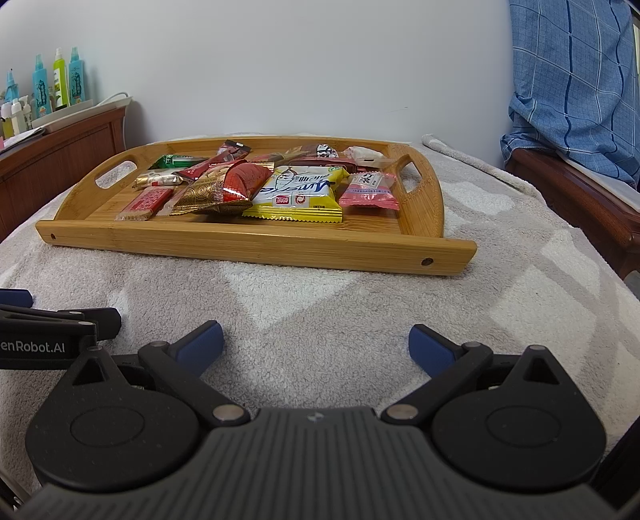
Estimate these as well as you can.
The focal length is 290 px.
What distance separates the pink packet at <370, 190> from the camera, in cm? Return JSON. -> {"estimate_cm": 23.0}
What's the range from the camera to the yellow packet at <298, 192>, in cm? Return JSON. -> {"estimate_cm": 23.0}
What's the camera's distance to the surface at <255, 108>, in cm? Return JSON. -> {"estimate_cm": 63.4}
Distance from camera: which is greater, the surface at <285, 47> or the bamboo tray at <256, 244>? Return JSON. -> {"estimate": "surface at <285, 47>"}
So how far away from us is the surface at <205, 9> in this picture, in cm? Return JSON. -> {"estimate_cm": 48.7}
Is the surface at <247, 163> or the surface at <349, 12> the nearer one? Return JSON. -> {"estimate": "surface at <247, 163>"}
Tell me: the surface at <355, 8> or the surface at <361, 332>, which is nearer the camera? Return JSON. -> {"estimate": "surface at <361, 332>"}
